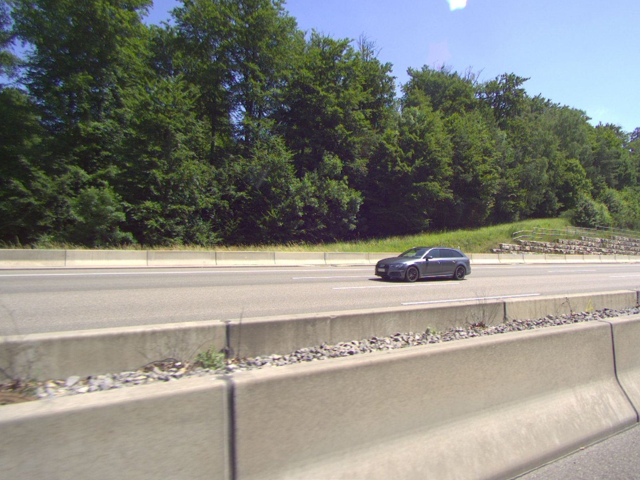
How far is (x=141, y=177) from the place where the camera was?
32.8 meters

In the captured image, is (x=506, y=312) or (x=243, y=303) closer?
(x=506, y=312)

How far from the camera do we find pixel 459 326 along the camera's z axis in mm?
4473

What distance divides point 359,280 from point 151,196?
25.1 meters

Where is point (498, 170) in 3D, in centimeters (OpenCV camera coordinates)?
(2461, -914, 5348)

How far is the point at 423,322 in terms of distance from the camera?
427cm

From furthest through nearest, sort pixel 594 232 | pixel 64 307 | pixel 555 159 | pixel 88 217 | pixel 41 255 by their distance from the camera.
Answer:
pixel 555 159 > pixel 594 232 > pixel 88 217 > pixel 41 255 > pixel 64 307

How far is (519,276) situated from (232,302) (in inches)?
572

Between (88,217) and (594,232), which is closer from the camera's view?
(88,217)

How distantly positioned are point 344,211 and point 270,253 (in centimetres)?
1757

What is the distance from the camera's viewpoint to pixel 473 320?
182 inches

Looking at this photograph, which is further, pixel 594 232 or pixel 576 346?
pixel 594 232

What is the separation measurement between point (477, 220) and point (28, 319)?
177 feet

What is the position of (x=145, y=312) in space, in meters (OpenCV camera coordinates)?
(-3.51, 1.39, 8.08)

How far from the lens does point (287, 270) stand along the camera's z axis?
19018 mm

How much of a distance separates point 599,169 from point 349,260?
71.1 meters

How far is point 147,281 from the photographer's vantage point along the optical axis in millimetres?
13067

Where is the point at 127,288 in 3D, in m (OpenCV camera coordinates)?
(-5.49, 1.33, 11.52)

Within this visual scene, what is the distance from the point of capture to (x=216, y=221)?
3622cm

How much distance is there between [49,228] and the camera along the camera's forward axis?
112 feet

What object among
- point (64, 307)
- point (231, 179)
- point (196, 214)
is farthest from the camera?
point (231, 179)

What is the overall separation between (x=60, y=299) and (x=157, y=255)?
11877mm

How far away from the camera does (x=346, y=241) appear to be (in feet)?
135
